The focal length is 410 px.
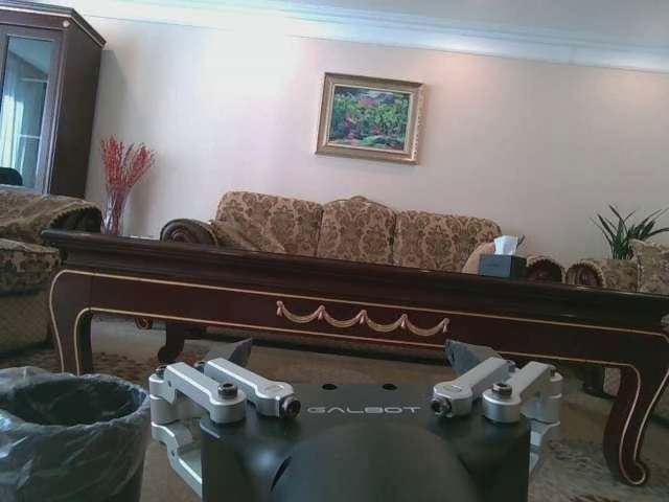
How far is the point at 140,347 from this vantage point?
1.925 metres

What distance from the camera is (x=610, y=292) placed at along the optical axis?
3.362ft

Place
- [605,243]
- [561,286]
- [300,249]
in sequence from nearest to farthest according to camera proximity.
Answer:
[561,286] < [300,249] < [605,243]

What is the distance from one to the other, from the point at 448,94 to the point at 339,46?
941 millimetres

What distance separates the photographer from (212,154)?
3185mm

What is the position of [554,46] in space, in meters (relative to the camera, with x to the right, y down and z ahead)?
(1.777, -1.631, 3.199)

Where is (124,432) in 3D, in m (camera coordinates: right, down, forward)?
(-0.272, 0.239, 0.540)

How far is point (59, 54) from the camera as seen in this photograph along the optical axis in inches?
109.84

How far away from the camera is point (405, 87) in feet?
10.411

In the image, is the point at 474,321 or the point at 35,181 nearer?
the point at 474,321

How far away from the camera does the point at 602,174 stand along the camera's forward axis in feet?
10.324

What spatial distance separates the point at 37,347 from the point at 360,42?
9.662 ft

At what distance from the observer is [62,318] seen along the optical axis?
3.487 feet

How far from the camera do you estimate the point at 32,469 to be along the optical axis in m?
0.474

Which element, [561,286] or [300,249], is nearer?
[561,286]

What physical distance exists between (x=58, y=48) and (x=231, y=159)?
1.354m

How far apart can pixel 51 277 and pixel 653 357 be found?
5.219ft

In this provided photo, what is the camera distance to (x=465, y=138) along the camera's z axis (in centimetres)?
317.7

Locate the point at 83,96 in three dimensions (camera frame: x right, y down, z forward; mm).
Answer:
(-1830, -1162, 3013)

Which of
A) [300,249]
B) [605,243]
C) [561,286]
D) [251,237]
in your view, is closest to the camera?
[561,286]

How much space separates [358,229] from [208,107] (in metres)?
1.545

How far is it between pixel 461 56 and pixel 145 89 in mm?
2499

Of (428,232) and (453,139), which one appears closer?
(428,232)
